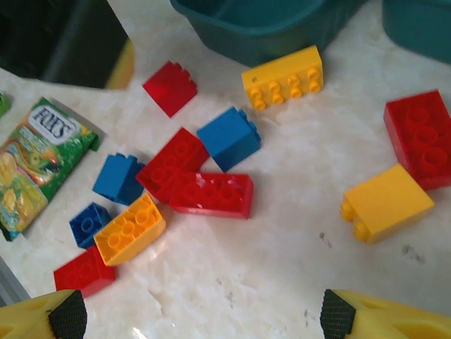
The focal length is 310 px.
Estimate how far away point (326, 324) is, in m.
0.091
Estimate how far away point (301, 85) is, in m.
0.257
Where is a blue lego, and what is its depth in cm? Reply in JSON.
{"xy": [230, 138], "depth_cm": 24.4}
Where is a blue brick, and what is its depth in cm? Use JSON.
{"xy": [89, 221], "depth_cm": 28.4}
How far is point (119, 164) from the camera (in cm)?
28.1
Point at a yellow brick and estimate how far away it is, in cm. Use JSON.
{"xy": [293, 75], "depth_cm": 24.6}
